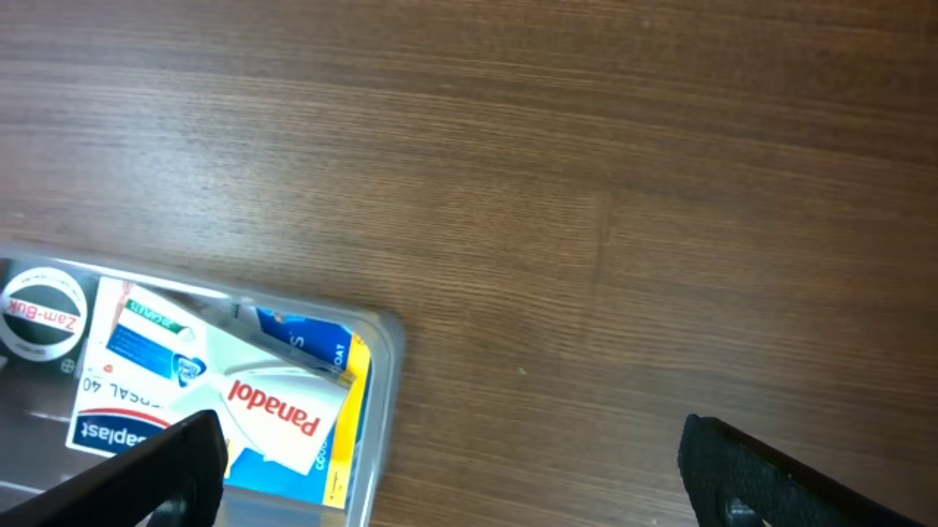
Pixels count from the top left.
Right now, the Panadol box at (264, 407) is 0.178 m from the gripper tips.
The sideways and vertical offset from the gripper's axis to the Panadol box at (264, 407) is 0.101 m left and 0.094 m down.
